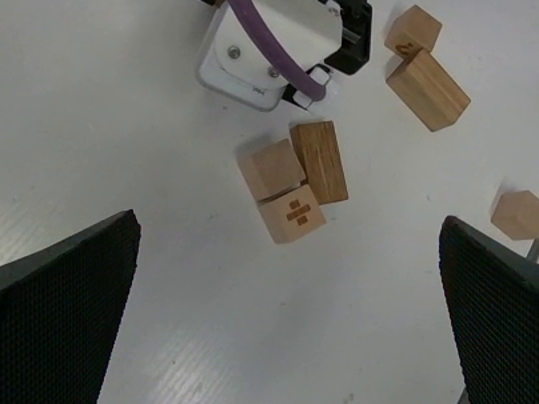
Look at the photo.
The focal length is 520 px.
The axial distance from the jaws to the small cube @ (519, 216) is 16.3 centimeters.
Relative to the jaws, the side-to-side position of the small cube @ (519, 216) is 18.1 centimeters to the right.
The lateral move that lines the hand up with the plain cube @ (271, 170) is 1.9 centimeters to the left.
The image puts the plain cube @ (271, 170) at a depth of 34.8 centimeters.
